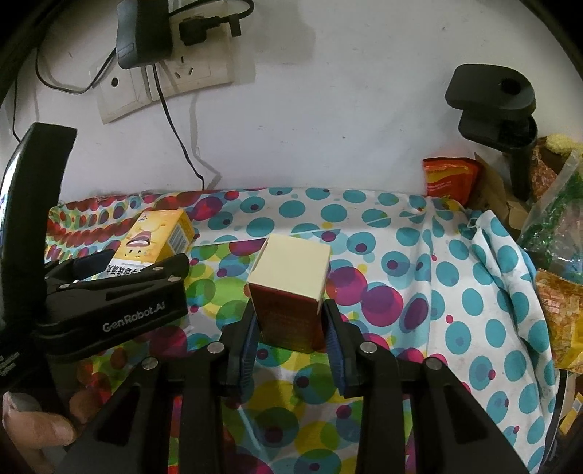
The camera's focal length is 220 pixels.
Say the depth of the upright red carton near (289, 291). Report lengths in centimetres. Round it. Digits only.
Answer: 8
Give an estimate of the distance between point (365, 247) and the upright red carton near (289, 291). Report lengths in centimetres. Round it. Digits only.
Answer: 11
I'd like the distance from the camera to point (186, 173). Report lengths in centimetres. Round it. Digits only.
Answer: 22
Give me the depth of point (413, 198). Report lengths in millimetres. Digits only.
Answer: 210
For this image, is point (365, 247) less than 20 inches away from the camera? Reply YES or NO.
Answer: YES
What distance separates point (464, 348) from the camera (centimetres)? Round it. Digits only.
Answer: 11
